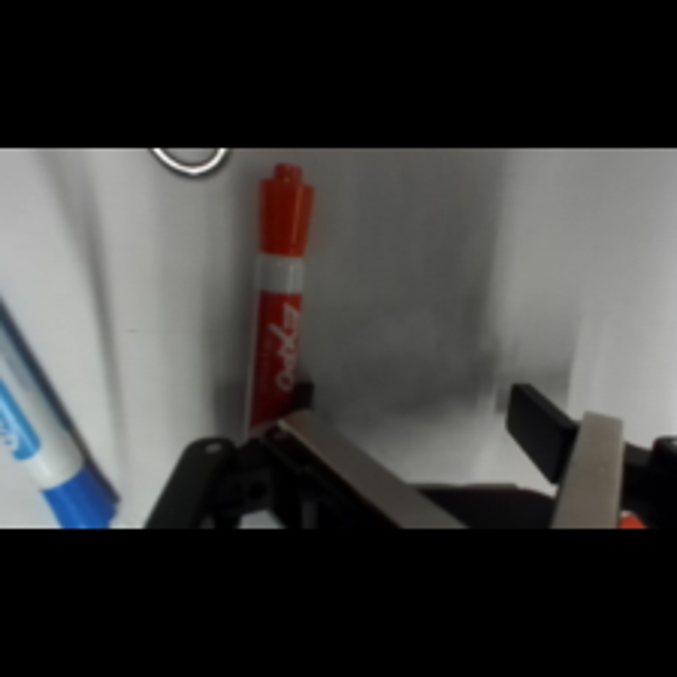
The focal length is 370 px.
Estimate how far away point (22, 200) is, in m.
0.119
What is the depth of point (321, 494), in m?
0.089
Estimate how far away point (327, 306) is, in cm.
14.1
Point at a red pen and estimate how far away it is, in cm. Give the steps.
Pixel: (288, 200)
Edge pixels: (258, 299), (300, 302)
Apparent size = √((300 − 258)² + (302 − 299)²) = 42 px
True size ≈ 1.5 cm
Distance = focal length × true size ÷ apparent size = 370 × 1.5 ÷ 42 = 13.2 cm
